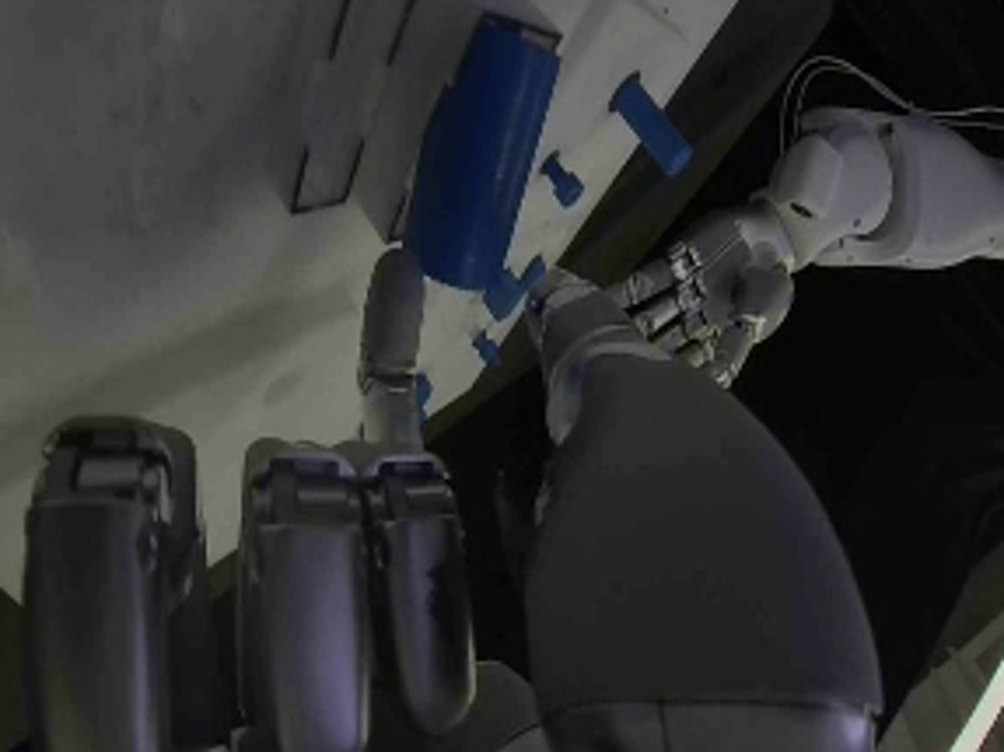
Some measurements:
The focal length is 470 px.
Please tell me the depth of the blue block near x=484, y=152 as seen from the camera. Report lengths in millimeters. 115 mm.
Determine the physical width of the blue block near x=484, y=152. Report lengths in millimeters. 30 mm.
